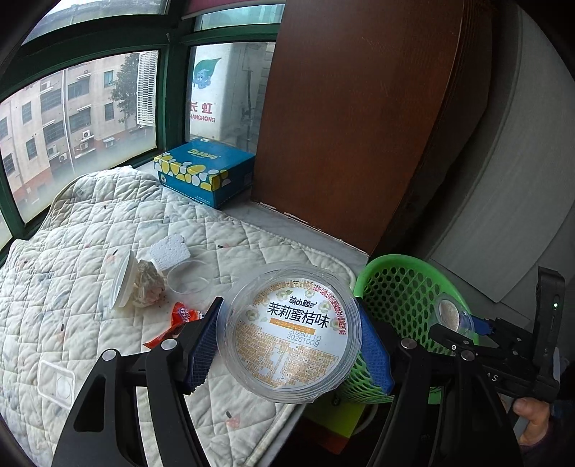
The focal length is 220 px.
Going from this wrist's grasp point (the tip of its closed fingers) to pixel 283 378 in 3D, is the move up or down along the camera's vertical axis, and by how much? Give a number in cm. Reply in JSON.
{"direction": "down", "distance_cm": 2.7}

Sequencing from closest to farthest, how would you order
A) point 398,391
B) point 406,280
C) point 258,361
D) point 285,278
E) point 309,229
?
1. point 398,391
2. point 258,361
3. point 285,278
4. point 406,280
5. point 309,229

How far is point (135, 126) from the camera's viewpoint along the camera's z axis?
54.0cm

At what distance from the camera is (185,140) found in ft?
2.349

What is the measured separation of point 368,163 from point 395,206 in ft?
0.301

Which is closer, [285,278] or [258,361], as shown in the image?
[258,361]

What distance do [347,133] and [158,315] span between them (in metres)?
0.414

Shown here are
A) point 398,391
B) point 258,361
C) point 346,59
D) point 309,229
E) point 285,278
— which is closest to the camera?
point 398,391

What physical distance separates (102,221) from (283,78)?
0.490 meters

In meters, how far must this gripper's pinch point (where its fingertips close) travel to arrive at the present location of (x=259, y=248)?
0.280

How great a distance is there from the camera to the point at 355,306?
10.5 centimetres

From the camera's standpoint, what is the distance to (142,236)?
36.8cm

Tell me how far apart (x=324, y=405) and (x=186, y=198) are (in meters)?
0.561

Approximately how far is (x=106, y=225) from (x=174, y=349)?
477 mm

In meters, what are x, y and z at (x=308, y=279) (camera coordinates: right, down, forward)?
(0.011, 0.018, 0.114)

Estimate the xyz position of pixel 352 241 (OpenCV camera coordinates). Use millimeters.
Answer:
(136, -6, 447)

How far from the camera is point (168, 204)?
0.450m

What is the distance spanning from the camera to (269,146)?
16.26 inches

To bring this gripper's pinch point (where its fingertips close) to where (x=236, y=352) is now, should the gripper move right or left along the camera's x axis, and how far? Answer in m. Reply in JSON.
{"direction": "left", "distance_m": 0.024}

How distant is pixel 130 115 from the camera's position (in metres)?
0.496

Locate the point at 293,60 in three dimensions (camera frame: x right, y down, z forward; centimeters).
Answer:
(1.2, -32.1, 28.6)

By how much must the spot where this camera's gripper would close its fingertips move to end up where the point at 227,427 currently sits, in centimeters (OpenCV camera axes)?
(-6.9, 17.8, 5.4)

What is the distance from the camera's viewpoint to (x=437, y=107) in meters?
0.229

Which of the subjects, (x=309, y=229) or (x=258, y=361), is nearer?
(x=258, y=361)

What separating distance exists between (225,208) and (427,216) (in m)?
0.673

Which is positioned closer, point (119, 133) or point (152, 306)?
point (152, 306)

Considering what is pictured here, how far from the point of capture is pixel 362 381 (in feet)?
0.907
